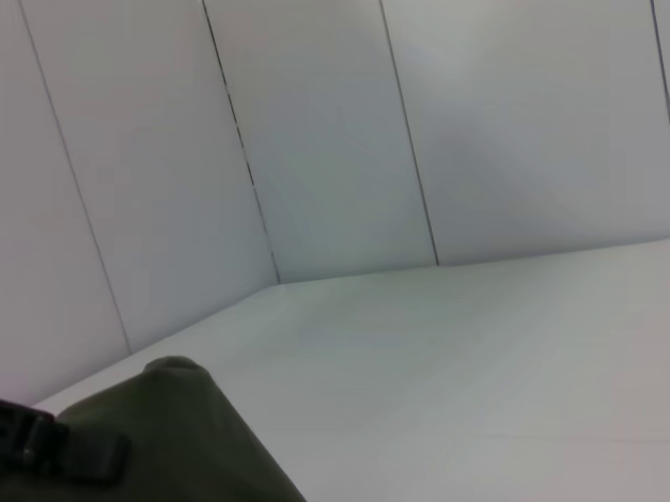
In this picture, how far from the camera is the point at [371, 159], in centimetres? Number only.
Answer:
115.1
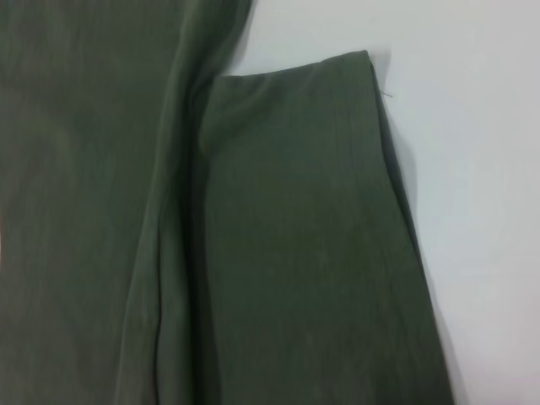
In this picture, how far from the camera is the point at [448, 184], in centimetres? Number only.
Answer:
21.3
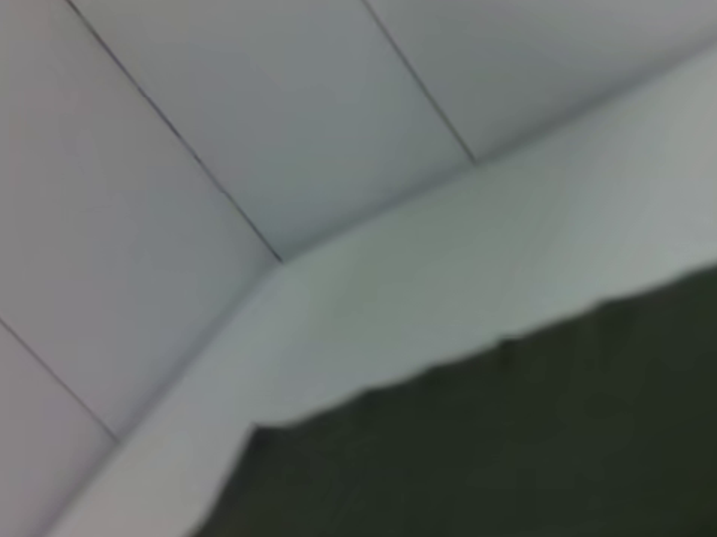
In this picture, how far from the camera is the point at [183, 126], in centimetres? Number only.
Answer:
127.0
